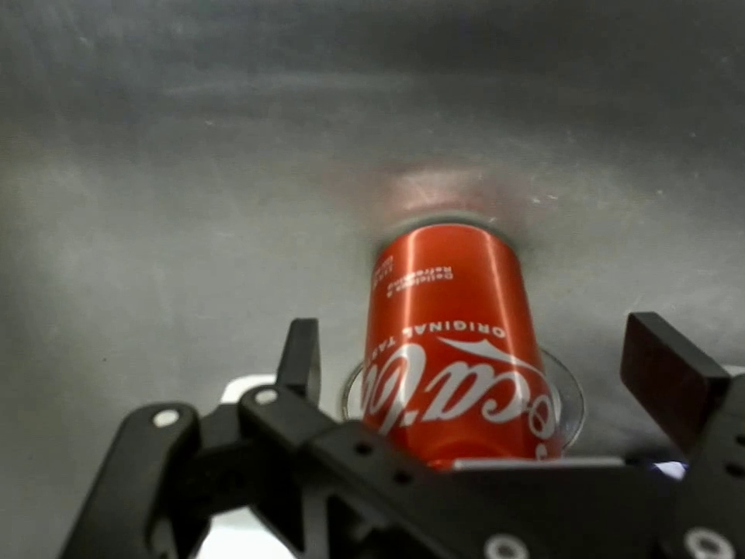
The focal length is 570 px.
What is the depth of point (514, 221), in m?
0.201
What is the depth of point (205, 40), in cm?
16.6
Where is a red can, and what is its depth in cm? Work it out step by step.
Pixel: (448, 333)
Edge pixels: (364, 352), (534, 337)
Span in the image = √((534 - 364)² + (352 - 337)²) = 171 px
Actual span ≈ 5.2 cm
Depth = focal length × actual span / span in the image = 570 × 5.2 / 171 = 17.3 cm
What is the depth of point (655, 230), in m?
0.199
